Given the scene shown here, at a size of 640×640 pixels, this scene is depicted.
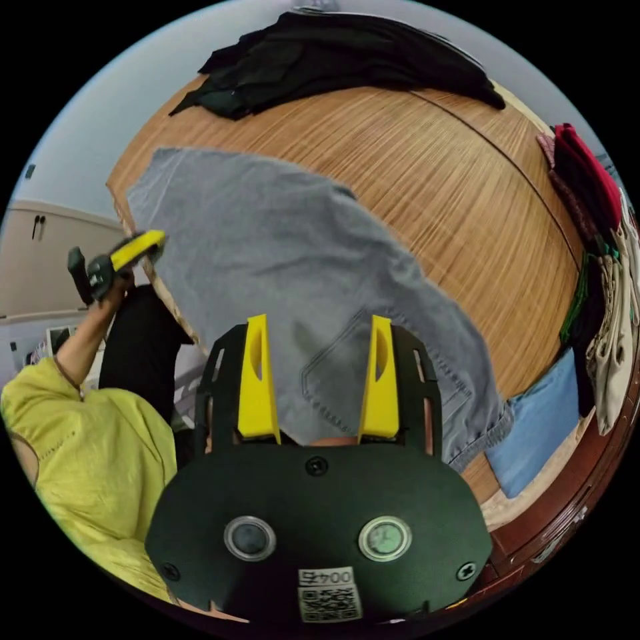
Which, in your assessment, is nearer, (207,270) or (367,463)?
(367,463)

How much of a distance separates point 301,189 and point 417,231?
0.17m

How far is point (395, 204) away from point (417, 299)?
5.61 inches

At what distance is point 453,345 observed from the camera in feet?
0.67

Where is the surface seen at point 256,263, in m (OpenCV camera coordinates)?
(-0.089, -0.088, 0.246)

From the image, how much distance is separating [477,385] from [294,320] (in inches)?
10.71

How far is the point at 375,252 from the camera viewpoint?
208 millimetres

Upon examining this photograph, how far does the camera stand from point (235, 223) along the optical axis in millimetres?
246

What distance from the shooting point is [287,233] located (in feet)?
0.77

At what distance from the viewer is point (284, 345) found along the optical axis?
246 mm

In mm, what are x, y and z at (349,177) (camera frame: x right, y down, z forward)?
(45, -223, 223)

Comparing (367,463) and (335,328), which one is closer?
(367,463)

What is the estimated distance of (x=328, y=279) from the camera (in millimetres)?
227

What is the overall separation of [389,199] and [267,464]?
305mm

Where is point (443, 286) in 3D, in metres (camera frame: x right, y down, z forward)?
(0.172, -0.054, 0.218)

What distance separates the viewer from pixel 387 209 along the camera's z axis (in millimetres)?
220

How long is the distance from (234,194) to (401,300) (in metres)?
0.31

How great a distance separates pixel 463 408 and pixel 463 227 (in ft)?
0.85

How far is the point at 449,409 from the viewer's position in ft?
0.66

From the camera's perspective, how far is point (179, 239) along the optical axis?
0.859ft

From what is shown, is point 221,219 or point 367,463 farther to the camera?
point 221,219
